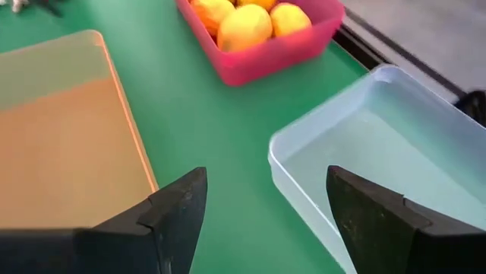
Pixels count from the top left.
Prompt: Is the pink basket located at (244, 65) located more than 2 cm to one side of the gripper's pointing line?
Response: Yes.

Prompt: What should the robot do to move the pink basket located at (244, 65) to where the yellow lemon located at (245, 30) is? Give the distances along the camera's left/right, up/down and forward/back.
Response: Right 0.2 cm / up 4.6 cm / forward 0.3 cm.

